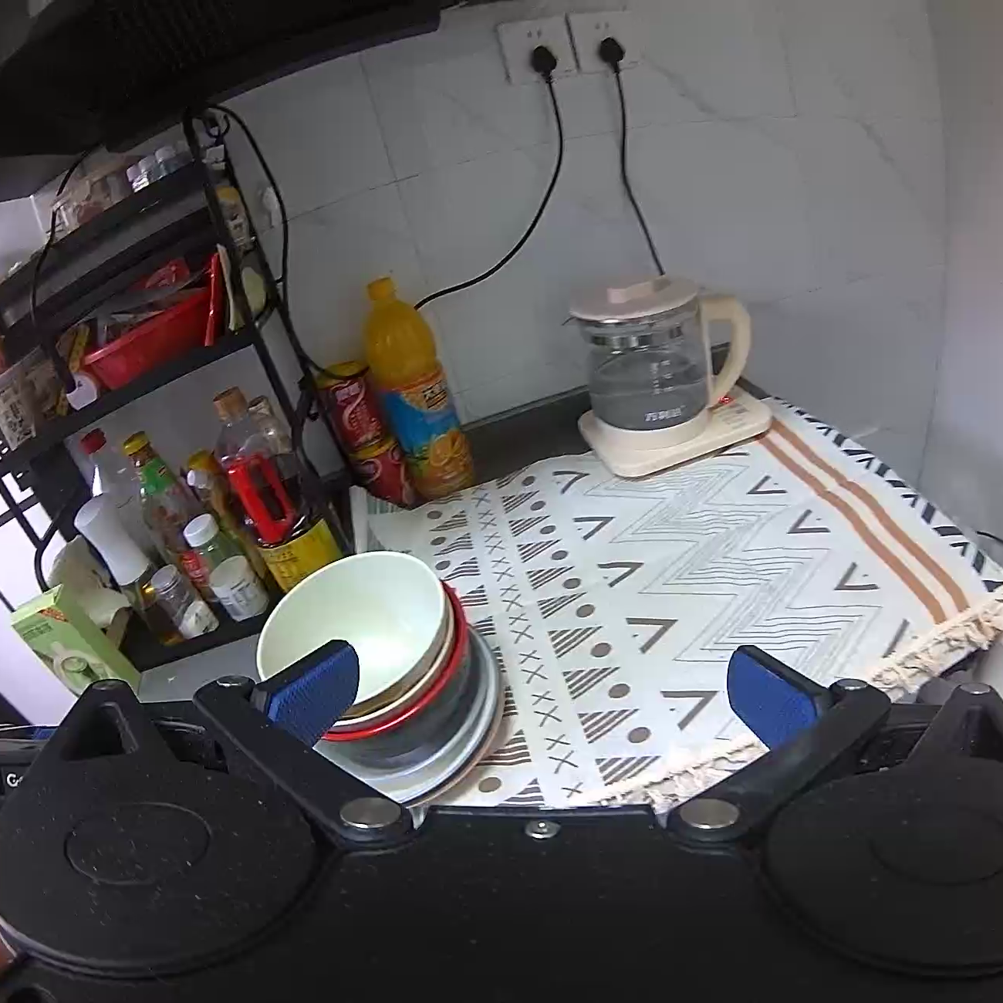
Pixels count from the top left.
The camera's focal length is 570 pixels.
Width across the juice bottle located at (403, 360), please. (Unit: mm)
approximately 77 millimeters
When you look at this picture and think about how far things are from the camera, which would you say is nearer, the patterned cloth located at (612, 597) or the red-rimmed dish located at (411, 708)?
the red-rimmed dish
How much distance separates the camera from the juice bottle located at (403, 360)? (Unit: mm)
approximately 615 millimeters
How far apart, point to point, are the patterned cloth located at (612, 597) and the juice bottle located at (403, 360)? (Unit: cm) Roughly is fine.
approximately 34 centimeters
